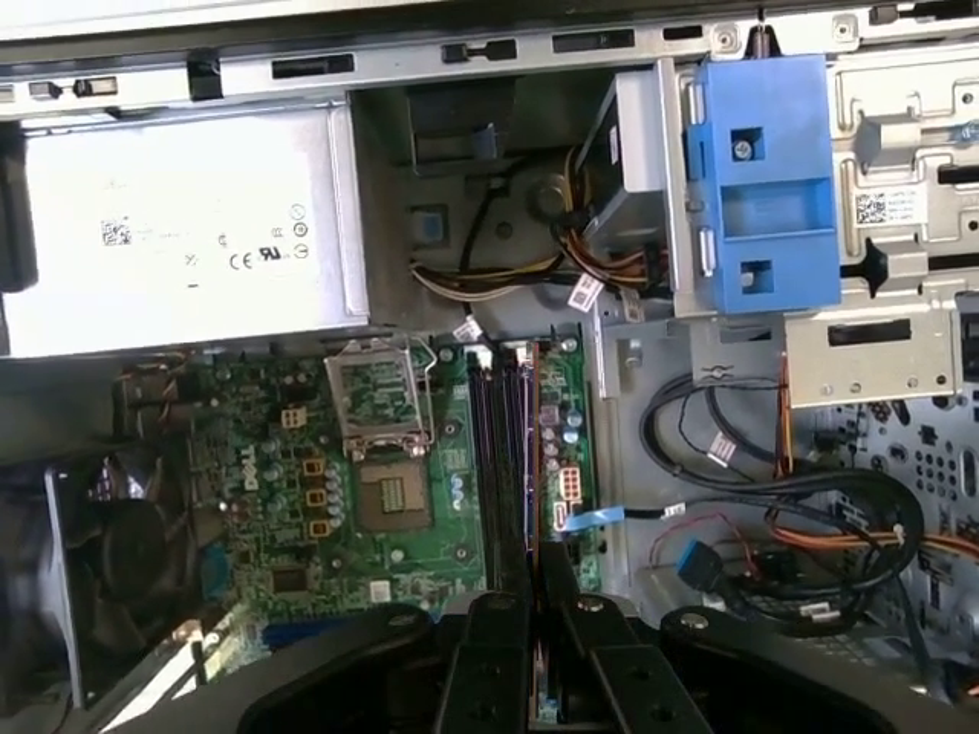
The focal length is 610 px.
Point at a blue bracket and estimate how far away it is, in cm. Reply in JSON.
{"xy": [759, 146], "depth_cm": 19.7}
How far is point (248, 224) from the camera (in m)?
0.209
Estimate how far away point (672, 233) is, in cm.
20.1
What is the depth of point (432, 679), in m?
0.104
